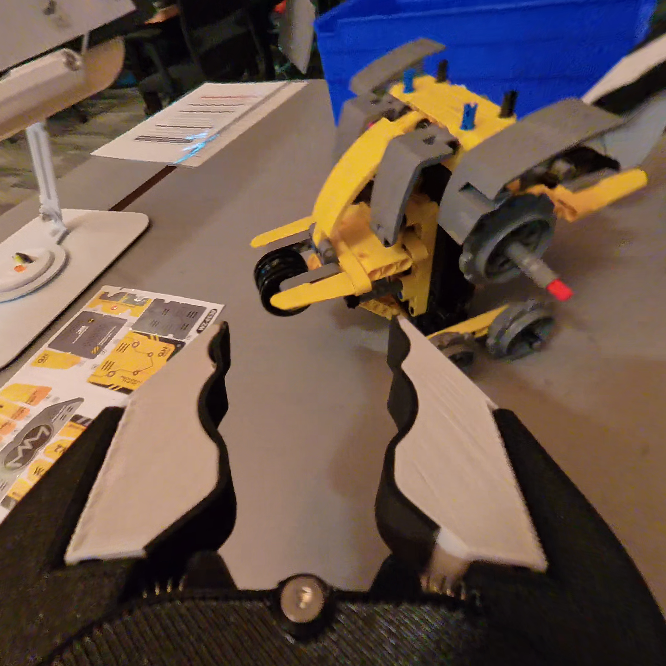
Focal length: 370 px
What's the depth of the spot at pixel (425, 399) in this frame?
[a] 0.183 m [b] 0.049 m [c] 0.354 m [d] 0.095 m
d
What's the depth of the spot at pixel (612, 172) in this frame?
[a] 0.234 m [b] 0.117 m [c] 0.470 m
a
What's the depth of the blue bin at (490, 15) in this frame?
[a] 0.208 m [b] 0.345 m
b
